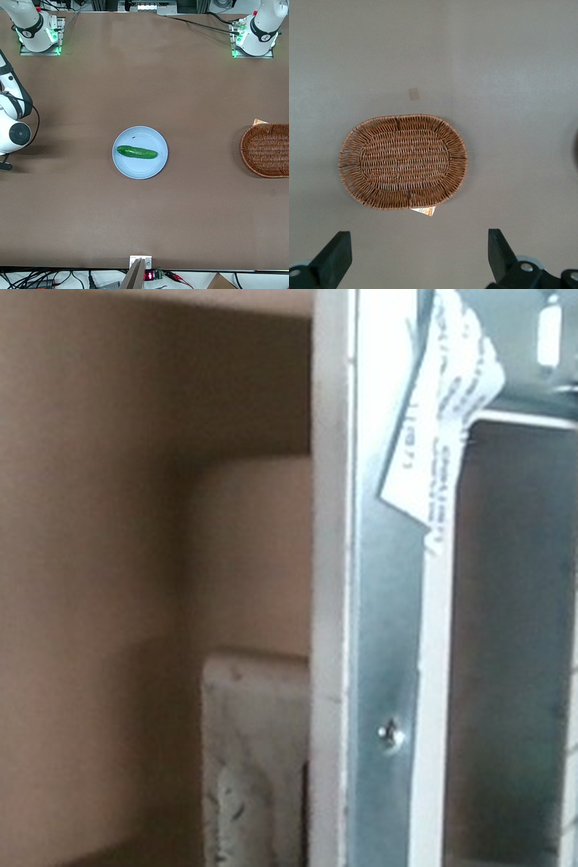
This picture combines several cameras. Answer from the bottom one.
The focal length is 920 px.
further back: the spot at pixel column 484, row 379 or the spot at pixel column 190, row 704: The spot at pixel column 190, row 704.
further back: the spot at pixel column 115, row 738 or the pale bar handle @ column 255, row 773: The spot at pixel column 115, row 738.
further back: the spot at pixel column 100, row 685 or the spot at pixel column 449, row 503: The spot at pixel column 100, row 685.
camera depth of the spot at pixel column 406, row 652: 141 mm.
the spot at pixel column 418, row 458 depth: 141 mm.
